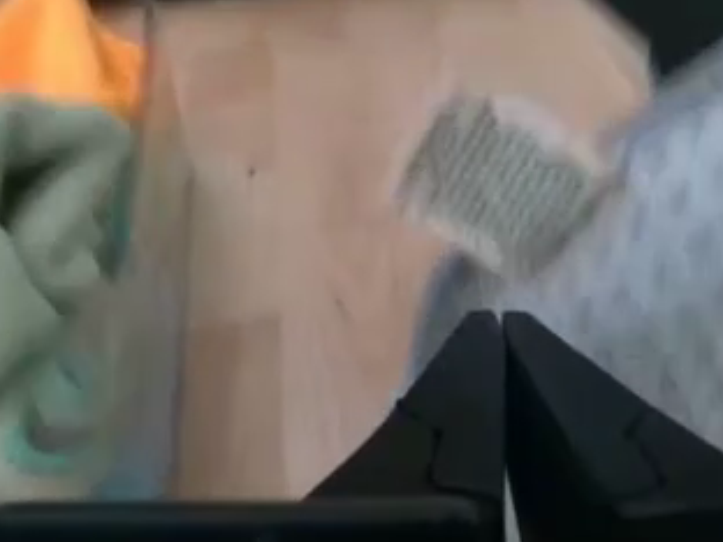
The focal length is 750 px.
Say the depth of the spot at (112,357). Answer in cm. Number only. 20.4
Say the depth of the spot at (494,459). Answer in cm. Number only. 6.5
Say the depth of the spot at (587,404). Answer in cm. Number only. 7.5
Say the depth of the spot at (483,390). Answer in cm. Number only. 7.9
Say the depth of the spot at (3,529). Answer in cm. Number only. 3.8
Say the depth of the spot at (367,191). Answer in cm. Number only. 33.5
